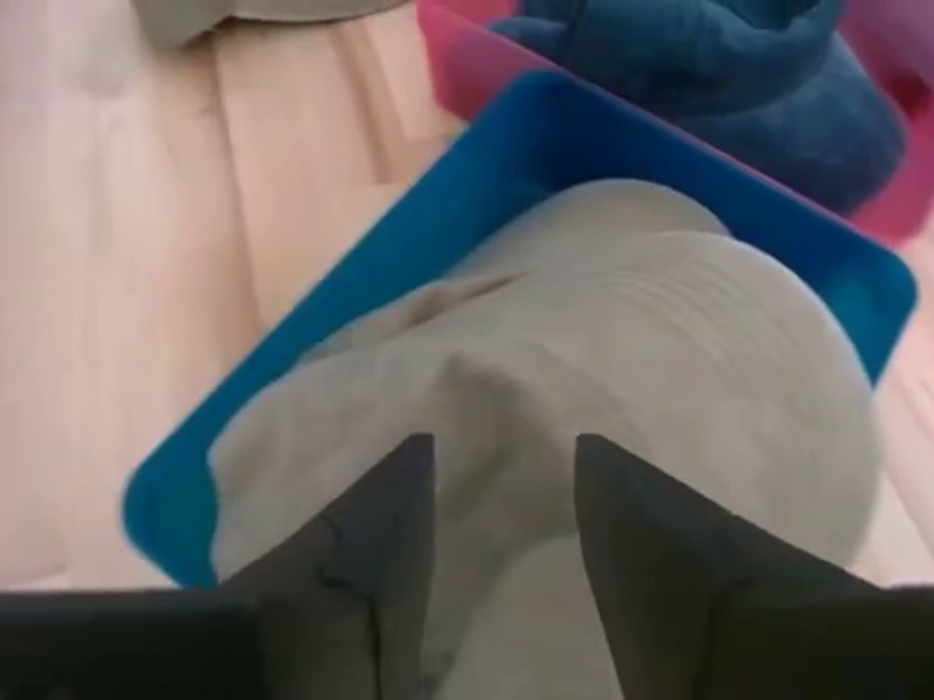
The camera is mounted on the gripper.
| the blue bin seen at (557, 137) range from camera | 11.8 inches. |
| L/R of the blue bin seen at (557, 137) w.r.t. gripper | Right. |
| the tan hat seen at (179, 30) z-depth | 13.9 inches. |
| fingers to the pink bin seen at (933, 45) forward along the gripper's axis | 10.7 inches. |
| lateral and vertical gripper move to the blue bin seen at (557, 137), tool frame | Right: 1.5 inches, up: 1.9 inches. |
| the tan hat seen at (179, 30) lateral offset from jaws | Left: 6.5 inches. |
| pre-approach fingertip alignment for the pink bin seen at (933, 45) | Right: 9.6 inches, up: 3.7 inches. |
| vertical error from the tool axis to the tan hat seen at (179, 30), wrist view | Up: 4.1 inches. |
